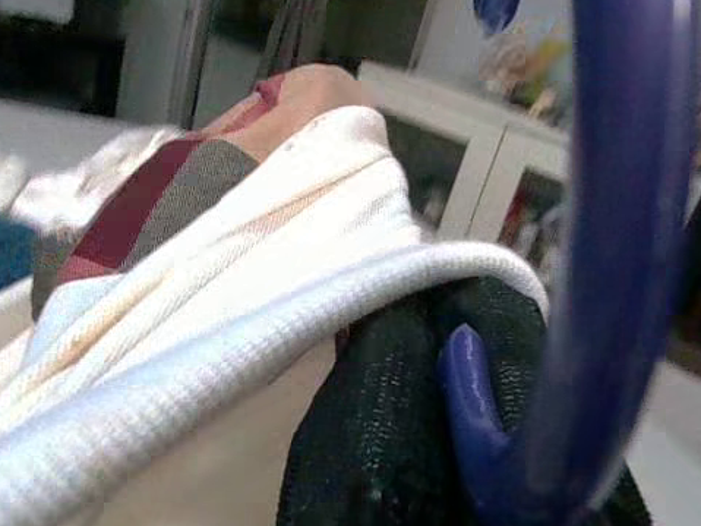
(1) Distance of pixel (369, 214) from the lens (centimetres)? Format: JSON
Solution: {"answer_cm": 11.5}
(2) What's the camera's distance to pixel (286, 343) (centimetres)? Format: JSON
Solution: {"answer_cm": 7.1}
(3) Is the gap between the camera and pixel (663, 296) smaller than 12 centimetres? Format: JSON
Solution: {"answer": true}
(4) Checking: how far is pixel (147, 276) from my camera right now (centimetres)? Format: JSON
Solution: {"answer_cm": 10.2}
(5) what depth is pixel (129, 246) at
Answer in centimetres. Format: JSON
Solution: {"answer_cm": 12.9}
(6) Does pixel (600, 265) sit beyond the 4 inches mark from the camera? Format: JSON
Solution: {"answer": false}
